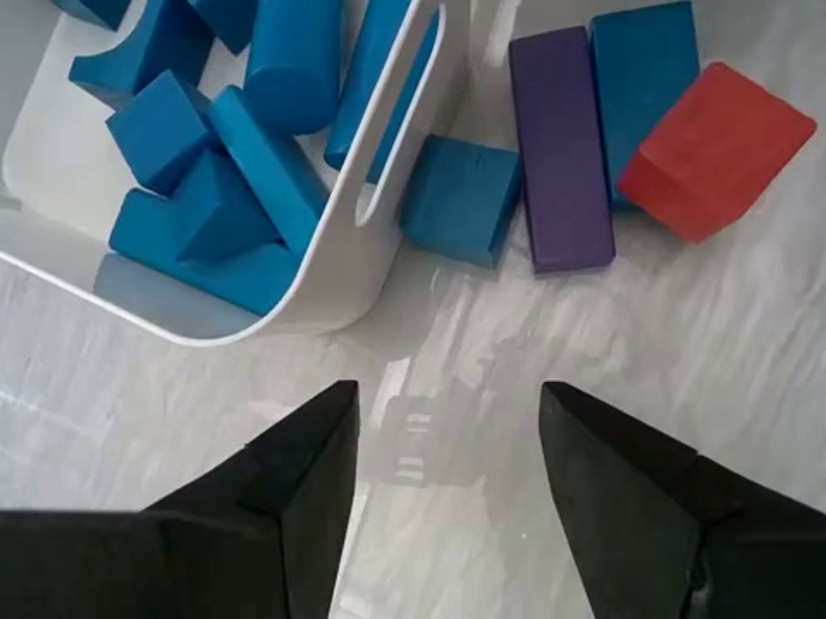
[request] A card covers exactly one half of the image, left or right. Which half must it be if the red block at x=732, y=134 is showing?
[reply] left
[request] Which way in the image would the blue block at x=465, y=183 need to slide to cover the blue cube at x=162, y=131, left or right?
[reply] left
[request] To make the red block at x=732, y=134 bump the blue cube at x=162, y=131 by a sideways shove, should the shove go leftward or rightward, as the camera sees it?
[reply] leftward
